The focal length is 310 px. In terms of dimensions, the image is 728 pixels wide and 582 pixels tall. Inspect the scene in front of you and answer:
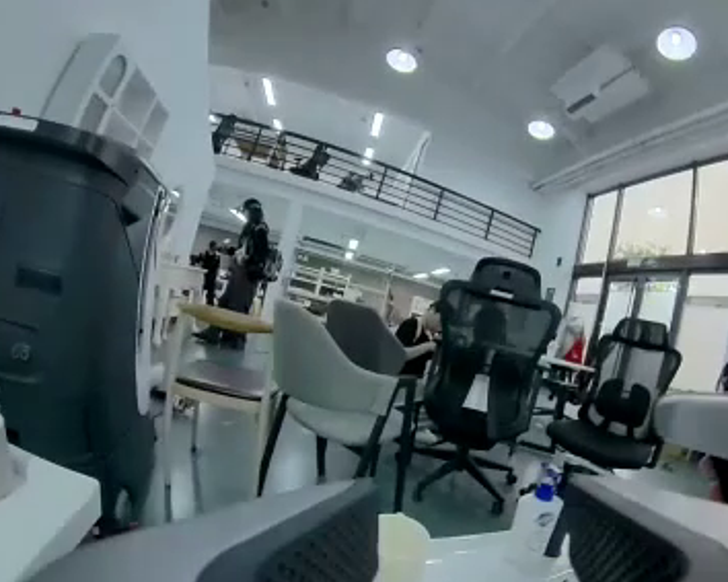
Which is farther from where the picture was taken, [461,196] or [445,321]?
[461,196]

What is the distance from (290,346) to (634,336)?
180.7 cm

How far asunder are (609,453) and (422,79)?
6.814 metres

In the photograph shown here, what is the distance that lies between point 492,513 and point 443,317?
94.8cm

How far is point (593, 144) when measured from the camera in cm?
459.0

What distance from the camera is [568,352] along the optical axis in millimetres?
4423

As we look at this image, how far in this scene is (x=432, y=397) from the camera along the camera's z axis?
1.312 metres

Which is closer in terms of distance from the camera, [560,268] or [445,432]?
[445,432]

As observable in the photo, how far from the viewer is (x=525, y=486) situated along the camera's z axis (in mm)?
1374

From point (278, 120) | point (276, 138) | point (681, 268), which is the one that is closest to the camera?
point (681, 268)

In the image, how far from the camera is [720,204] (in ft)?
8.140

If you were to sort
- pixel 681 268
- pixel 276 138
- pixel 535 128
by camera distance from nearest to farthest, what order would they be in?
pixel 681 268
pixel 535 128
pixel 276 138

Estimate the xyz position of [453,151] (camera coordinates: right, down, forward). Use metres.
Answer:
(1.687, -2.929, 6.045)

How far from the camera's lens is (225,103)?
22.372 feet

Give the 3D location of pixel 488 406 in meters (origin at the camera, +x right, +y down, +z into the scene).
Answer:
(0.494, 0.480, 1.157)

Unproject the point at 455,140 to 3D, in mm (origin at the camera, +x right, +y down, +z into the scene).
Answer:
(1709, -3141, 5990)

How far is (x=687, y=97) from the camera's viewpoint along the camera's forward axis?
2.645 meters

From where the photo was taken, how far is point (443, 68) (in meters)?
5.262

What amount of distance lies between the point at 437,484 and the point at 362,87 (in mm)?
6651

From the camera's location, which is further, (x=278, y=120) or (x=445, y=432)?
(x=278, y=120)

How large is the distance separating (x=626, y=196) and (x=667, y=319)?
267.8cm

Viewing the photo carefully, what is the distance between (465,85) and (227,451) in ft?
22.095

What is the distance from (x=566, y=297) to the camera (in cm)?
517.6
